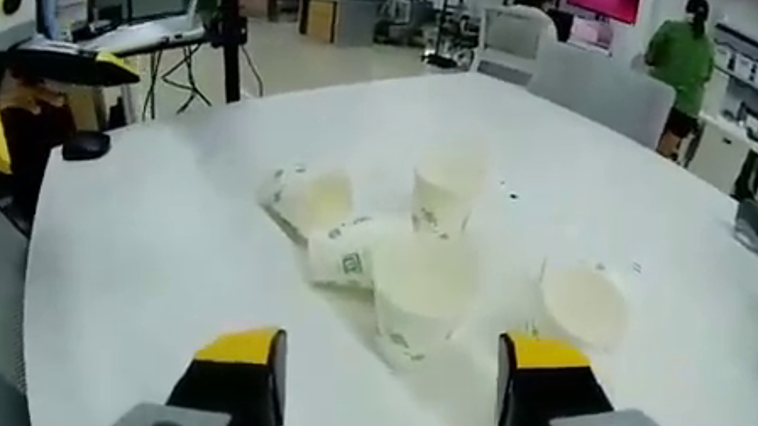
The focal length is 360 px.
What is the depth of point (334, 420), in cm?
19.4
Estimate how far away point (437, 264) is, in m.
0.23
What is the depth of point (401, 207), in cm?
43.0
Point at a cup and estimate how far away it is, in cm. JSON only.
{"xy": [449, 176], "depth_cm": 34.3}
